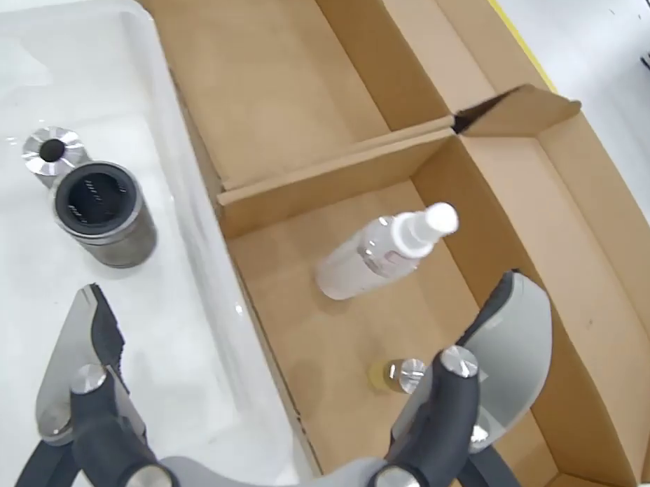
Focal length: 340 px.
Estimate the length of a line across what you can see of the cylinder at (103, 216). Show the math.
Physical span: about 4.6 cm
Edge pixels: (66, 231), (143, 201)
Apparent span = sqrt((143 - 66)^2 + (231 - 201)^2) = 83 px
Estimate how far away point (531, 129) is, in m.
0.357
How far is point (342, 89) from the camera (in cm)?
34.9
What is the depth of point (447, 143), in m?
0.287
